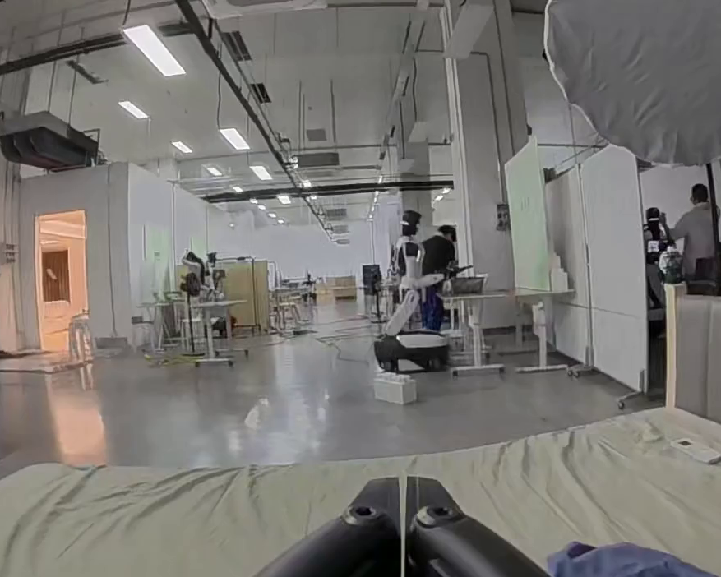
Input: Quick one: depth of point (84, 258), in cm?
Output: 674.6
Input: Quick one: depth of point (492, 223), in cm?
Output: 614.0
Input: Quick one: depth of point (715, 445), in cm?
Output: 87.7
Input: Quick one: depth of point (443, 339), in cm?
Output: 444.7
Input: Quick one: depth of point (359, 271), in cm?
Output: 778.5
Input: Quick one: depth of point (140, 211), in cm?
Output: 697.6
